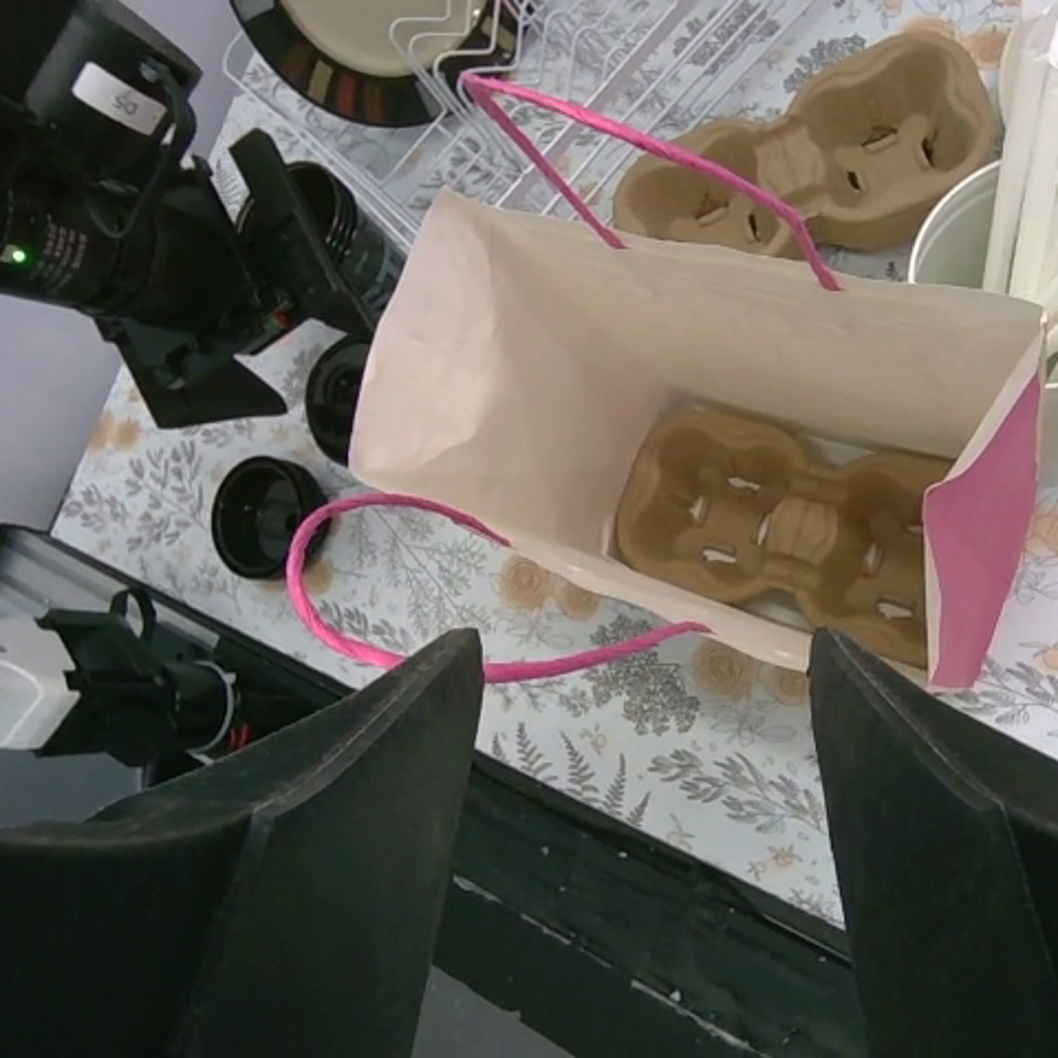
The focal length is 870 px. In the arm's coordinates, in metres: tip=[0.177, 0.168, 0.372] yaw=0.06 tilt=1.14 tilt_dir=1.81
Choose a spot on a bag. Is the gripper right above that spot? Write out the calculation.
Bag: at (541, 340)
Where the gripper would land: (890, 717)
Gap right in the image: about -0.115 m
Gap up in the image: about 0.154 m
Image right, in the arm's axes = (cos(yaw), sin(yaw)) = (cos(0.06), sin(0.06)) = (0.998, 0.060)
Image up, in the arm's axes = (-sin(yaw), cos(yaw)) = (-0.060, 0.998)
Move = gap right * image right + gap up * image up = -0.115 * (0.998, 0.060) + 0.154 * (-0.060, 0.998) = (-0.124, 0.147) m
New position = tip + move = (0.177, 0.168) + (-0.124, 0.147) = (0.053, 0.315) m
Distance to move = sqrt((-0.124)^2 + 0.147^2) = 0.192 m
Lined up (within 0.02 m)? 0.192 >= 0.02, so no
